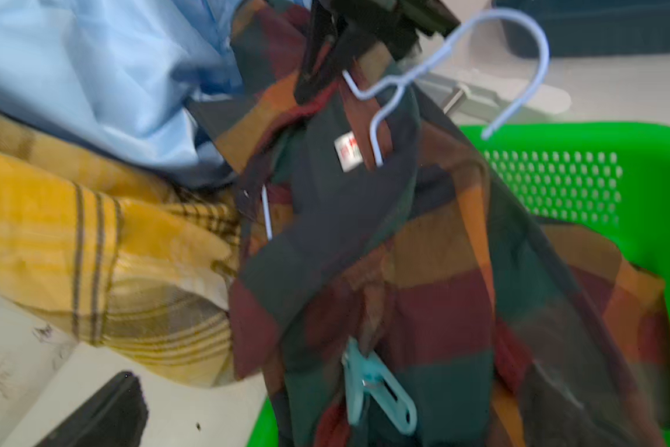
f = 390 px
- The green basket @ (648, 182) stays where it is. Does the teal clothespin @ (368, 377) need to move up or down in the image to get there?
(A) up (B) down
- (A) up
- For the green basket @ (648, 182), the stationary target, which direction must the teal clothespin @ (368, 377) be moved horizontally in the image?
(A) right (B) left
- (A) right
